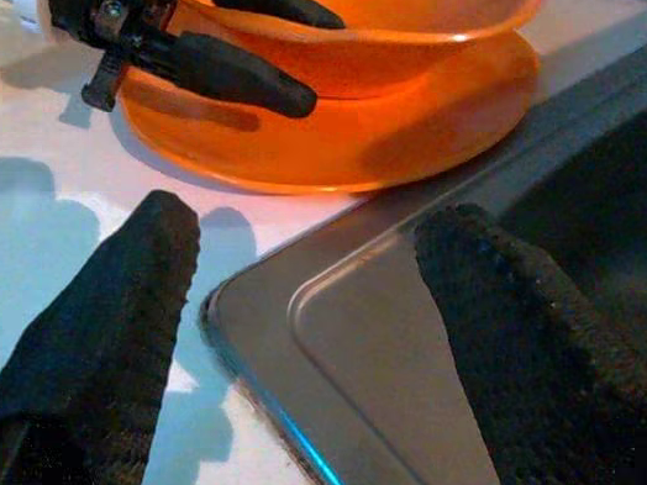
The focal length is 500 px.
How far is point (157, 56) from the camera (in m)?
0.188
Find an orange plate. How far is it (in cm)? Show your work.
Position in the image: (456, 110)
Opposite edges: (143, 140), (528, 103)
Apparent span = sqrt((528 - 143)^2 + (140 - 103)^2) = 387 px
True span ≈ 19.3 cm
Distance from the camera = focal length * true span / apparent span = 500 * 19.3 / 387 = 24.9 cm
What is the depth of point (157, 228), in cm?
8.4
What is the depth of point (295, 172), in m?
0.215
